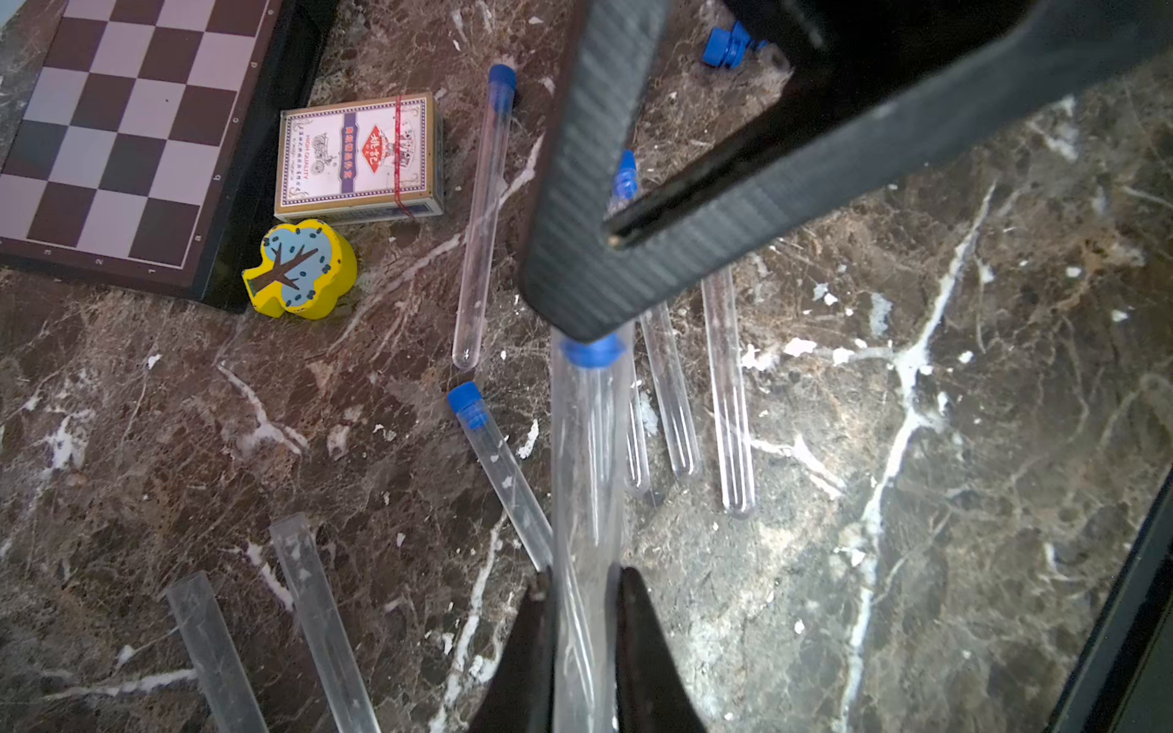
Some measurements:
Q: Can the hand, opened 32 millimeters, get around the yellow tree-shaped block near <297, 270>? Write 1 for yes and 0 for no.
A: 0
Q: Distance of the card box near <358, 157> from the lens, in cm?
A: 22.3 centimeters.
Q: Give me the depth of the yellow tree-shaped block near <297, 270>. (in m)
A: 0.220 meters.
